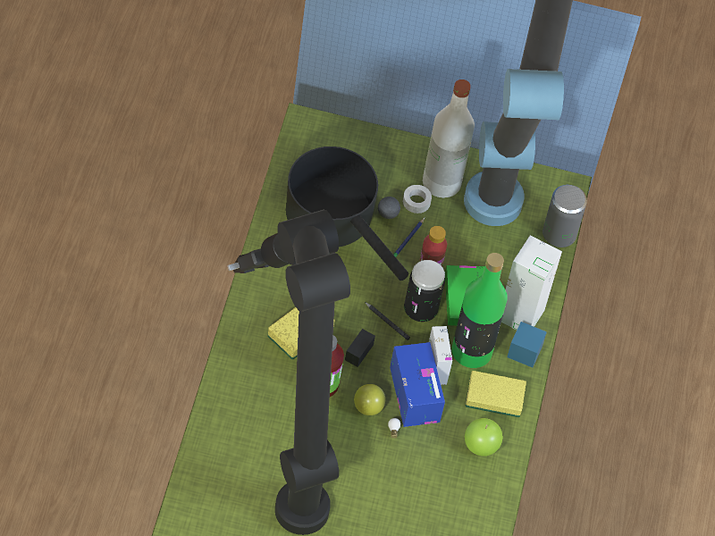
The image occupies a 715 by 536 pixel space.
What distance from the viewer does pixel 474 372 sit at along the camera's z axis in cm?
442.0

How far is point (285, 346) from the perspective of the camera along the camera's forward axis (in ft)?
14.484

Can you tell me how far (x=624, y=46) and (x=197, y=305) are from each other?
4.514ft

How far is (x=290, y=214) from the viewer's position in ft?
14.973

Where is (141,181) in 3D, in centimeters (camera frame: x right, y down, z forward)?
(-50.7, -20.3, 569.6)

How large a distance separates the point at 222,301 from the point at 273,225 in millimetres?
968

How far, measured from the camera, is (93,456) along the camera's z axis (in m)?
5.278

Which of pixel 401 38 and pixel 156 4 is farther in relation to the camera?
pixel 156 4

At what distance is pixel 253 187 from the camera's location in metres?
5.718

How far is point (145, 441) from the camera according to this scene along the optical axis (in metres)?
5.311

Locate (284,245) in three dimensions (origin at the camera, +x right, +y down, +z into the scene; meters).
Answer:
(-0.119, -0.037, 3.956)

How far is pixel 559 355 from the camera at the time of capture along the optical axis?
553.8 centimetres

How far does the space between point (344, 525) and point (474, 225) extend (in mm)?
702

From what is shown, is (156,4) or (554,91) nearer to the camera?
(554,91)

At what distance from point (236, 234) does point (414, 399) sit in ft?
4.623

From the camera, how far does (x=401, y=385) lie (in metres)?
4.349

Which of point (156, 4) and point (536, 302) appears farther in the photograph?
point (156, 4)
